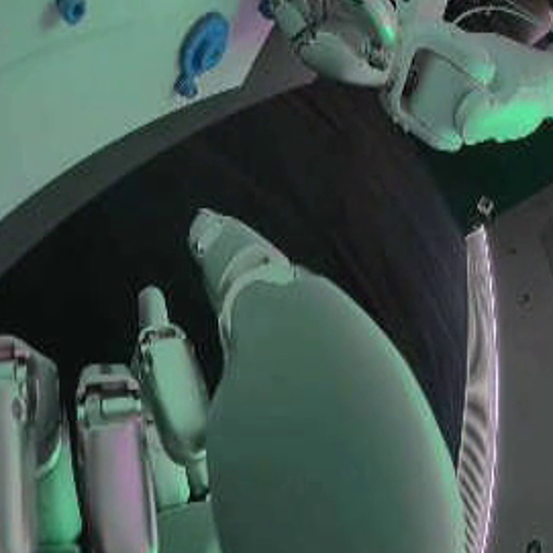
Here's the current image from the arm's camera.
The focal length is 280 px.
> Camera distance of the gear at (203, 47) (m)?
0.238 meters
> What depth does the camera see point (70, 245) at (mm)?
259 millimeters
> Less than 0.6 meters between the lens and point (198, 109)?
Yes
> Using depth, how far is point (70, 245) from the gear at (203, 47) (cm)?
22.4 centimeters
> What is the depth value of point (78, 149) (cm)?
20.1 centimeters
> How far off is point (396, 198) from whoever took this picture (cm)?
149.7 centimeters
